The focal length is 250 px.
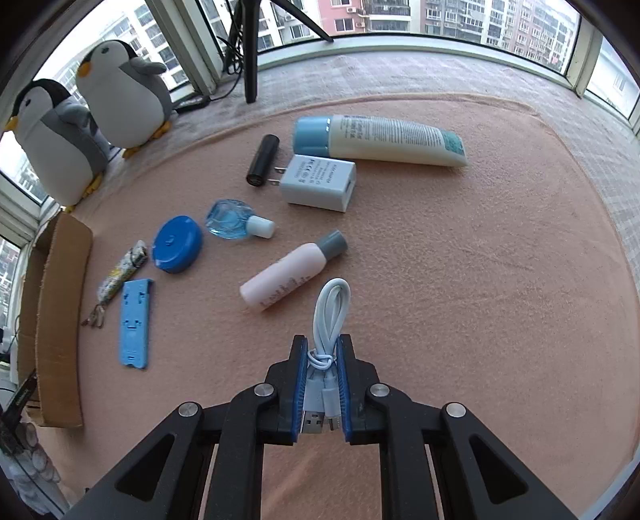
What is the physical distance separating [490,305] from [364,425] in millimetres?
124

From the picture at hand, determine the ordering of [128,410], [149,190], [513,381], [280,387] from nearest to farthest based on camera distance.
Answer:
[280,387] < [513,381] < [128,410] < [149,190]

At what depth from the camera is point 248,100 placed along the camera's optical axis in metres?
0.270

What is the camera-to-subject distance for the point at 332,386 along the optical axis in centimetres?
10.0

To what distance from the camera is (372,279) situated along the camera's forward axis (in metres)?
0.155

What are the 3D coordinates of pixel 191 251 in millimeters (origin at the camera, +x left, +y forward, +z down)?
(101, 177, -8)

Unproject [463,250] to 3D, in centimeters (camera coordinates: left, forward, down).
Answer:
(-9.9, 15.2, -0.8)

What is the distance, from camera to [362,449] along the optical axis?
0.113 meters

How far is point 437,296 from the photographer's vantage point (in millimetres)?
143

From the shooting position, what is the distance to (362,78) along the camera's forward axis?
0.861 ft

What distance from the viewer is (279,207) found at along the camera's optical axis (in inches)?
7.42

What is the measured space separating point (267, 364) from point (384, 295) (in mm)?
85

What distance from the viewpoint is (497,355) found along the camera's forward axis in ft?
0.394

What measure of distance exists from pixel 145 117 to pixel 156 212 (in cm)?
19.0

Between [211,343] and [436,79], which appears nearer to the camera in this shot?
[211,343]

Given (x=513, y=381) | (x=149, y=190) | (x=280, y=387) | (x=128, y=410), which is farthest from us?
(x=149, y=190)

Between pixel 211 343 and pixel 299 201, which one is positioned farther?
pixel 299 201

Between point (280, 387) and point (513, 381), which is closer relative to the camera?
point (280, 387)

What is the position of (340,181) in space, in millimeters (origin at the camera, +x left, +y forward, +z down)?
(-14, 161, -53)

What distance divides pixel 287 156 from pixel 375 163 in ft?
0.257

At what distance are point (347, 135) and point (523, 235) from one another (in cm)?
16.0

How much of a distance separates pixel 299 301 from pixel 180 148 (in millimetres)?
257

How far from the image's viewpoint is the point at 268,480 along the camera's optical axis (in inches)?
4.33
